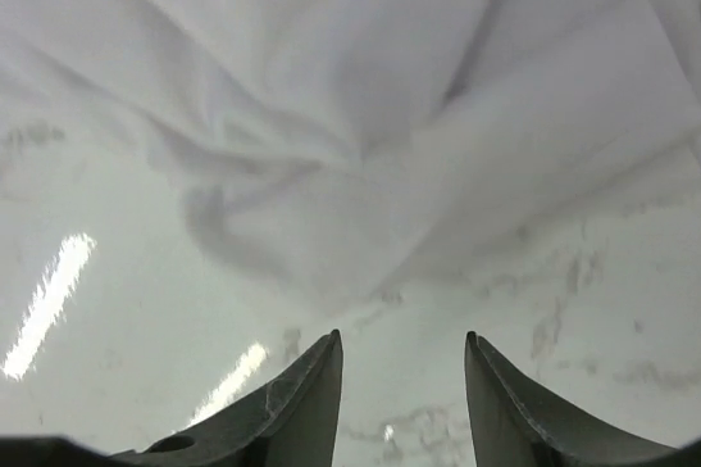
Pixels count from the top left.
Does the white cloth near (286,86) lie left or right of the jaws? Tell me briefly. left
How far in the gripper's pointing direction does the white cloth lie beyond the fingertips? Answer in a sentence. The white cloth is 48 millimetres ahead.
